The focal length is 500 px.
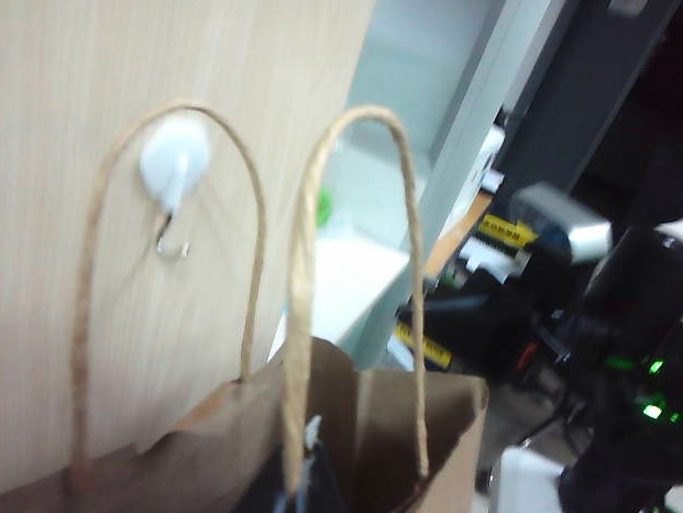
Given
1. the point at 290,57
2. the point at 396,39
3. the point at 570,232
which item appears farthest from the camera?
the point at 396,39

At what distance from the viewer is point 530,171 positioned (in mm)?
2892

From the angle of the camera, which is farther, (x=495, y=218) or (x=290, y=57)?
(x=495, y=218)

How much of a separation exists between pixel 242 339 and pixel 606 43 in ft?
9.491

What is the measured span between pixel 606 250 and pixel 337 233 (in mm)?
471

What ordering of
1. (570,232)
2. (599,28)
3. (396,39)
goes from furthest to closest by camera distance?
(599,28)
(396,39)
(570,232)

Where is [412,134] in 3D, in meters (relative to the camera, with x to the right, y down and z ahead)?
(0.107, -0.182, 0.745)

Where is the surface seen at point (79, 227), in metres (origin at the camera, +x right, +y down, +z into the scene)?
(-0.088, -0.010, 0.170)

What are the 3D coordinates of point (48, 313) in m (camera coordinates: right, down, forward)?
(-0.102, 0.020, 0.177)

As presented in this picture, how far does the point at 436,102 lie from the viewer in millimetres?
719

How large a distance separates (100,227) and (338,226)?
1.985 feet

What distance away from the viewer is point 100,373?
0.704 feet

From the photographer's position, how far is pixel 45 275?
16.9cm

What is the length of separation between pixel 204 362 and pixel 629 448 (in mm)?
323

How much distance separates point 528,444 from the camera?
1.386 metres

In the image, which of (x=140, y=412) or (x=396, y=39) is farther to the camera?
(x=396, y=39)

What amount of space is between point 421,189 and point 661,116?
335.1 centimetres

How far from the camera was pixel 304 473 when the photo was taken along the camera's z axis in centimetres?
8.6

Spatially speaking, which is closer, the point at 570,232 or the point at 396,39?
the point at 570,232

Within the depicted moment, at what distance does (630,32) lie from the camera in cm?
250.4

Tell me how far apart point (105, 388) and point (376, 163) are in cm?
59.4

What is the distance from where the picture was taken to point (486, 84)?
67.1 cm

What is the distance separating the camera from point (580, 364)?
1.264 ft
